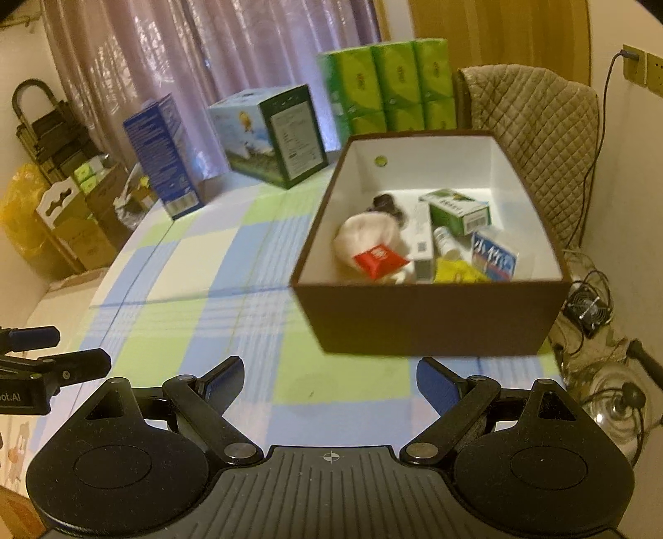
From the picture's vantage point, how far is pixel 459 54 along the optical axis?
50.8 centimetres

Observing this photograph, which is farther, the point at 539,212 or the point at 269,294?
the point at 269,294

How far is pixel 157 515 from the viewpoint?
3.5 centimetres

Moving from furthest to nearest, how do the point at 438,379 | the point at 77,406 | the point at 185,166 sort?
the point at 185,166
the point at 77,406
the point at 438,379

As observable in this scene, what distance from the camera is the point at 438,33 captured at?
48.1cm

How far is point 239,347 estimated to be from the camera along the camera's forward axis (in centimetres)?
38.1

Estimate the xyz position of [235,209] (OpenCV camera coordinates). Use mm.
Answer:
(-203, -167, 630)

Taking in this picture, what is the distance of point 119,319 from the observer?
18.83 inches

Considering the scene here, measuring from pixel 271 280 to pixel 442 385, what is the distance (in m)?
0.377

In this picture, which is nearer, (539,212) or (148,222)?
(539,212)

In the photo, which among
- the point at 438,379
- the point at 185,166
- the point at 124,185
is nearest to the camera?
the point at 438,379

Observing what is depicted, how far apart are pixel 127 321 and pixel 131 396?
504mm

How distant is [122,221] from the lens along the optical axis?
110.2 centimetres

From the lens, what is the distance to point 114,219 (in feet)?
3.700

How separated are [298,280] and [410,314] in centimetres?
10.3

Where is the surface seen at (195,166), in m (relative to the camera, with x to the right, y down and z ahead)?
(-0.350, -0.314, 0.708)

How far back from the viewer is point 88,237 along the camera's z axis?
106.0 cm

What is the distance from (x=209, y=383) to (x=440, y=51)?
0.650 meters

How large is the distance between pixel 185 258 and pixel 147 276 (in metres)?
0.094

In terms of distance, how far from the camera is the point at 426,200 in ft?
1.460

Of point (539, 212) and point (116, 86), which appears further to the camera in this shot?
point (116, 86)

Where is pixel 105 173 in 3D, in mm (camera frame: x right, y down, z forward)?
(-1119, -565, 1163)

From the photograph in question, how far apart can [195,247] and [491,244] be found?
1.687ft
